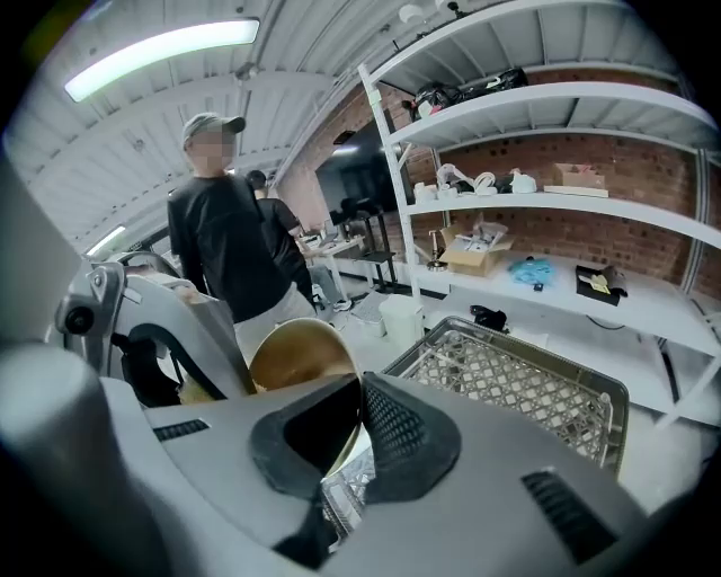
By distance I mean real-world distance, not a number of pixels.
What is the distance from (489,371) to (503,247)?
59.5 cm

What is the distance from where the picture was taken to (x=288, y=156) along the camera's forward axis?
2.436 metres

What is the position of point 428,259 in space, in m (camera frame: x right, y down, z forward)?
(0.419, -0.173, 1.040)

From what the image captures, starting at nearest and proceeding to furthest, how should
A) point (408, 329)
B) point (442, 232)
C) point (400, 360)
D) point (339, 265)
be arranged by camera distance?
1. point (400, 360)
2. point (442, 232)
3. point (408, 329)
4. point (339, 265)

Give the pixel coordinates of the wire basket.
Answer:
(530, 388)

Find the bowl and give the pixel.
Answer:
(295, 355)

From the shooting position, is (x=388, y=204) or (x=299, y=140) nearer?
(x=388, y=204)

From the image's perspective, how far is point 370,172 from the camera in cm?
114.2

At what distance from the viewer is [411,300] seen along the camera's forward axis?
114.0 cm

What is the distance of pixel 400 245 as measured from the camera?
69.23 inches

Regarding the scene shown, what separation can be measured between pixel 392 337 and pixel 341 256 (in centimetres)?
175.7

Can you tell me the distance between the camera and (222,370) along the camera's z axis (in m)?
0.075

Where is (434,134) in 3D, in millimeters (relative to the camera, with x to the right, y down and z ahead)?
(385, -821, 700)

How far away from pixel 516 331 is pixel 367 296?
124.3 centimetres

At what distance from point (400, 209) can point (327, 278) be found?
128.4cm

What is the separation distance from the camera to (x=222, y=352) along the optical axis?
77mm

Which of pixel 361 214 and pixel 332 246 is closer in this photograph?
pixel 361 214

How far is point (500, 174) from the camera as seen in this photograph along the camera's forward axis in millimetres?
813

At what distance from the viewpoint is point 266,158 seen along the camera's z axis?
7.697ft
